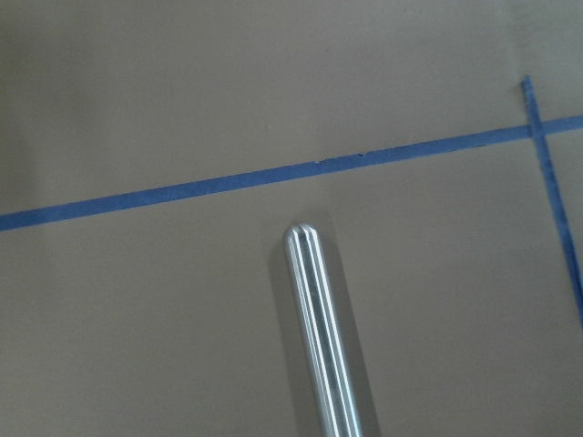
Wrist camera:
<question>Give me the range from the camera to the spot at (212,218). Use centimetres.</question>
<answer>About 27.4 centimetres</answer>
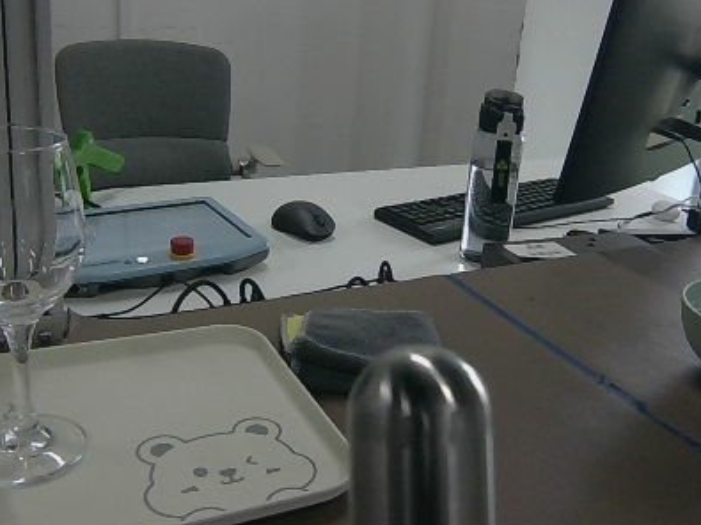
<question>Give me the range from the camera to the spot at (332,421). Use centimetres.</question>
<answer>About 56.9 centimetres</answer>
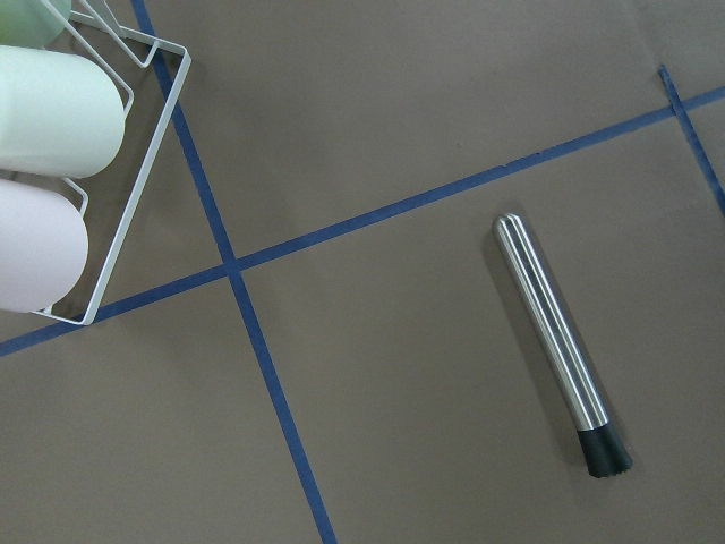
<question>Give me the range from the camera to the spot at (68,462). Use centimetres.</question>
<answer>About 37.8 centimetres</answer>
